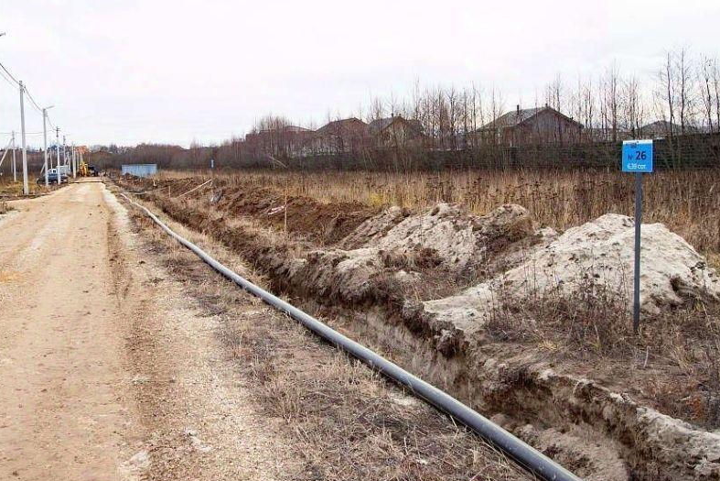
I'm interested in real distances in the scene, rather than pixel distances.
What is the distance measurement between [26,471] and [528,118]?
20166mm

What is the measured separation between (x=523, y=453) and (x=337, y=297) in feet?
14.5

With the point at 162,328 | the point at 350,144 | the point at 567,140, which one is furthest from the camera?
the point at 350,144

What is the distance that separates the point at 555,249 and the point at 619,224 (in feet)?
2.46

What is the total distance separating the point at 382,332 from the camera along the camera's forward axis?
22.7ft

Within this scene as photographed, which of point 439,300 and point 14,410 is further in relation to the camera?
point 439,300

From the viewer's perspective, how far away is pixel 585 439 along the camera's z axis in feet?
13.4

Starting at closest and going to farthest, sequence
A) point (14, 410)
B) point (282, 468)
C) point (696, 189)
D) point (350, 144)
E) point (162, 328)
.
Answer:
point (282, 468), point (14, 410), point (162, 328), point (696, 189), point (350, 144)

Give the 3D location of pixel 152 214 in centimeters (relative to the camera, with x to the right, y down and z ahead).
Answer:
(-690, -85, 2019)

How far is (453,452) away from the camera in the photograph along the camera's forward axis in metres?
3.86

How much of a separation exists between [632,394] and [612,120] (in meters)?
15.6

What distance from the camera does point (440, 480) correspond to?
3.49 m

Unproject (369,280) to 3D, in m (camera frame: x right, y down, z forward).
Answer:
(0.09, 0.48, 7.69)

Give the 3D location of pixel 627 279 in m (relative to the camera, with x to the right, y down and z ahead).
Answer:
(2.39, 0.34, 5.93)

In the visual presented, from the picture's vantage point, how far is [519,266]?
7.19 metres

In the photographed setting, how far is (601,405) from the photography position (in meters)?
4.07

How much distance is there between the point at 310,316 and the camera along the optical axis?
23.8ft

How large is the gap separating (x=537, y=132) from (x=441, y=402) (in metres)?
16.8

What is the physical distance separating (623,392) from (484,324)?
175 cm

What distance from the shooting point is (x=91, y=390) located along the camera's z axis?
187 inches

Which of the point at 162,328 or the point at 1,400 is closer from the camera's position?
the point at 1,400

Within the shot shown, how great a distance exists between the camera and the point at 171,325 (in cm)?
671

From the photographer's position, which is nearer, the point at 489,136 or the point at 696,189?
the point at 696,189
